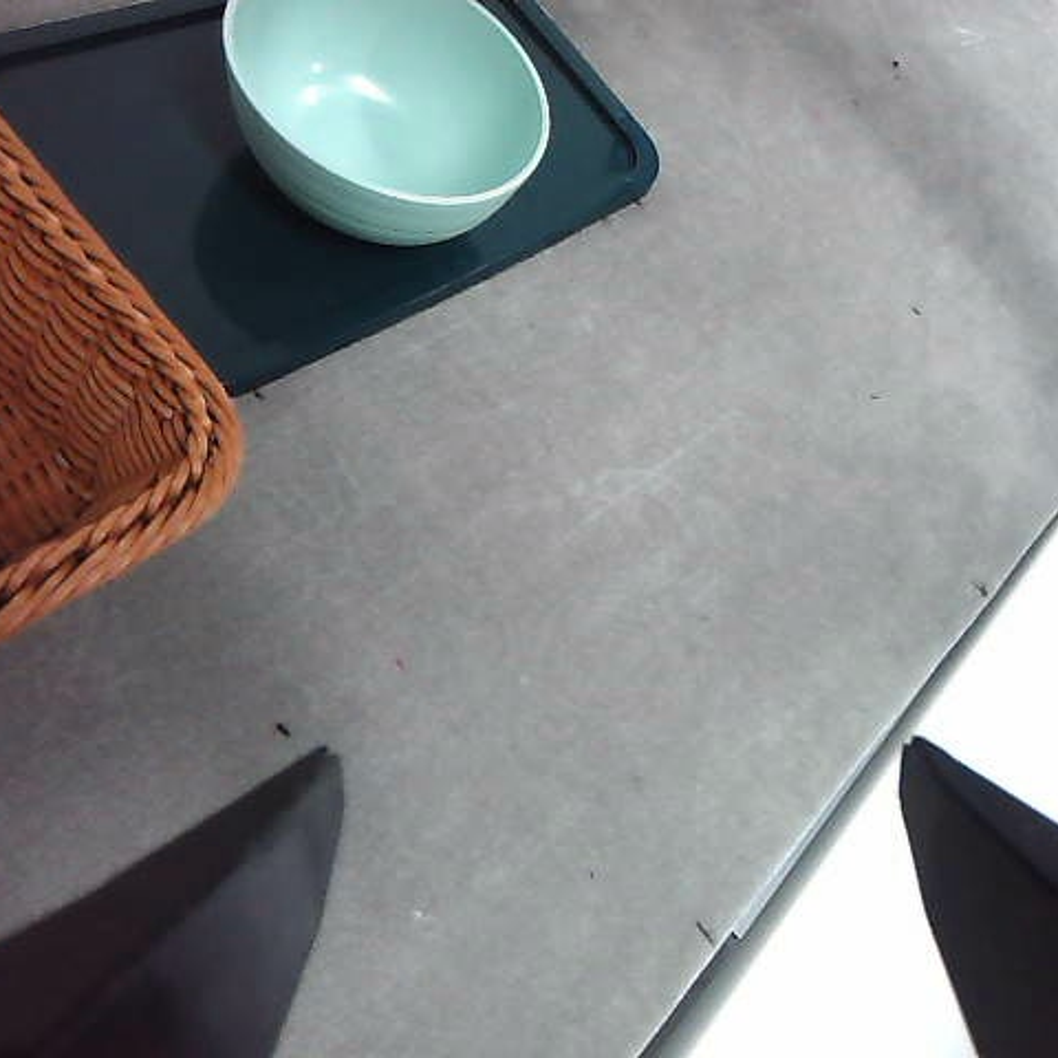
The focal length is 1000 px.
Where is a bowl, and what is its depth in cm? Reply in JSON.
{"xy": [380, 109], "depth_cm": 43.1}
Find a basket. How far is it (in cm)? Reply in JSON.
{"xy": [34, 441], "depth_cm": 31.4}
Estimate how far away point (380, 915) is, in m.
0.31
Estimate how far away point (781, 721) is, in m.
0.40
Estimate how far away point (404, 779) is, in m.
0.33
